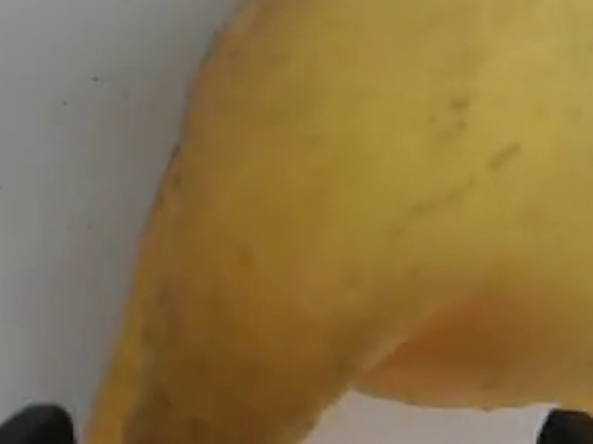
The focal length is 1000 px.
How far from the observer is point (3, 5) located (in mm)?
220

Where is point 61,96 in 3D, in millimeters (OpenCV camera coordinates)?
(-50, -27, 216)

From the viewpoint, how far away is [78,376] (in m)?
0.215

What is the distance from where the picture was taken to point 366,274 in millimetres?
111

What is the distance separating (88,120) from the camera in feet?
0.704

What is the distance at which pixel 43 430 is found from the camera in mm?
105

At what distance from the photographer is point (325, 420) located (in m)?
0.205

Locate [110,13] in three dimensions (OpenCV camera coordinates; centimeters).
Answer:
(-3.9, -4.4, 21.3)

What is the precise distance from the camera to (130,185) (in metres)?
0.212

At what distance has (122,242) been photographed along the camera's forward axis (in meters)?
0.213

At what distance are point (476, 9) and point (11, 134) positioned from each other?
134mm

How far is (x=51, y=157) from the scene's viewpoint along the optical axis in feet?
0.712

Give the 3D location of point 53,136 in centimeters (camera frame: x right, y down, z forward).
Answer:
(-5.2, -1.8, 21.7)
